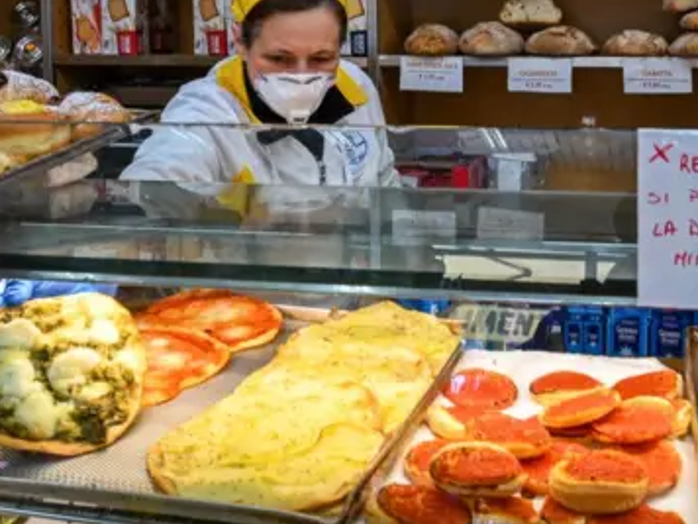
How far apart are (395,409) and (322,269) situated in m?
0.35

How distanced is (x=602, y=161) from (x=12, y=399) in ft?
2.22

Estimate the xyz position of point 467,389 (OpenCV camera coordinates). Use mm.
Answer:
(144, 155, 1479)

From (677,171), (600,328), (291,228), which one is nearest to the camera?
(677,171)

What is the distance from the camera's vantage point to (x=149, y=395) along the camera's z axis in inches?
56.3

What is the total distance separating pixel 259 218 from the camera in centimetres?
123

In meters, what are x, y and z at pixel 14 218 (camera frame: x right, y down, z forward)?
(-0.33, -0.04, 1.21)

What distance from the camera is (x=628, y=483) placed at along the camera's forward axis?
1.15 meters

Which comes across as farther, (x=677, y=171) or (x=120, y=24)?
(x=120, y=24)

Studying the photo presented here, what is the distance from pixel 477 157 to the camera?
138 cm

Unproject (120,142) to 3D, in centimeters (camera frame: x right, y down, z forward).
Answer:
(-28, -14, 146)

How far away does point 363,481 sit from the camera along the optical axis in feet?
3.89

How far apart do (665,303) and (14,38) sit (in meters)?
3.89

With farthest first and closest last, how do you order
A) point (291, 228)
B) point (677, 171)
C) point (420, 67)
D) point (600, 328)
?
point (420, 67) → point (600, 328) → point (291, 228) → point (677, 171)

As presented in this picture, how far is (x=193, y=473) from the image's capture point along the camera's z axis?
3.90 ft

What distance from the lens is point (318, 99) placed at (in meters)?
2.64

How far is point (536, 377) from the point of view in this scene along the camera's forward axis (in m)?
1.53

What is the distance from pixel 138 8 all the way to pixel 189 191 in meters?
2.92

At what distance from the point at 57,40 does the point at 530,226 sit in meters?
3.34

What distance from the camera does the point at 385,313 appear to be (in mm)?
1668

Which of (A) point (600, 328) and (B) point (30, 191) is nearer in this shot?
(B) point (30, 191)

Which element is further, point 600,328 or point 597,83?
point 597,83

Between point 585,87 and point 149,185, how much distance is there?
3.03 metres
